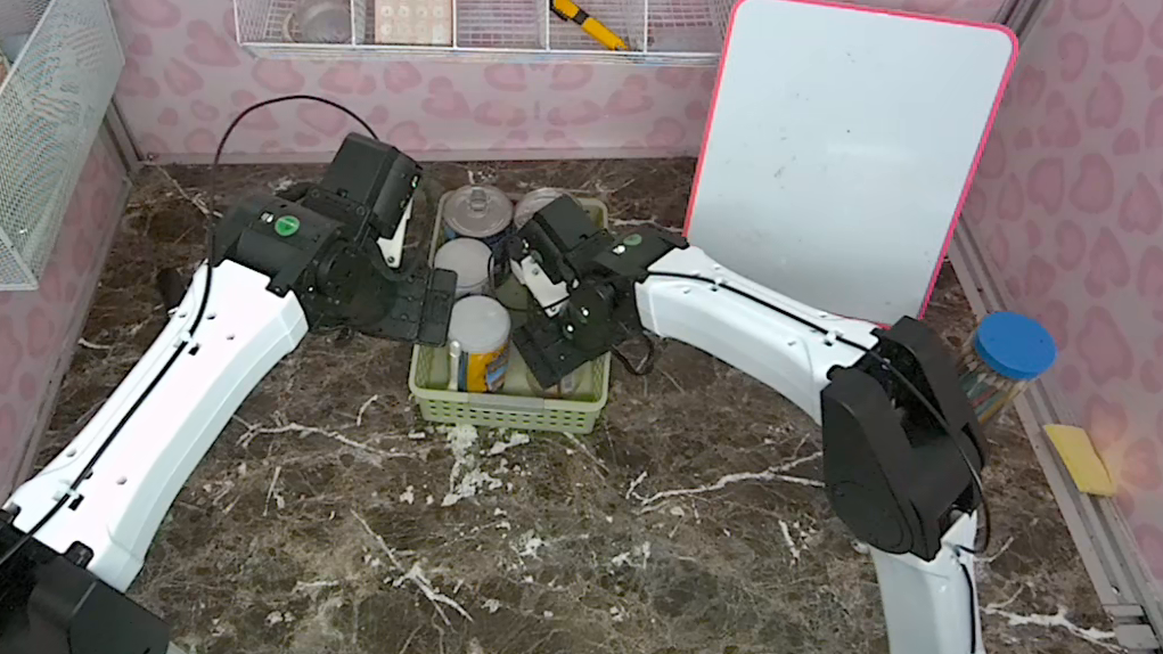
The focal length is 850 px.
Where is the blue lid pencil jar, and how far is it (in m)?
(1013, 349), 0.796 m
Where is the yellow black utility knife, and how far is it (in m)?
(564, 9), 1.007 m
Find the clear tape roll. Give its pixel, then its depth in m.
(326, 24), 0.988 m
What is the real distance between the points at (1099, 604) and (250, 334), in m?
0.871
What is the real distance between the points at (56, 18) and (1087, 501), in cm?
118.2
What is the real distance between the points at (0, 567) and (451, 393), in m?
0.554
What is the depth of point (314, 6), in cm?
96.4
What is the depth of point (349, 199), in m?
0.591
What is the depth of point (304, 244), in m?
0.522
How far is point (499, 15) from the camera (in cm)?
104.1
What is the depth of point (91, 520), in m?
0.424
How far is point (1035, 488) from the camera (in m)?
0.911
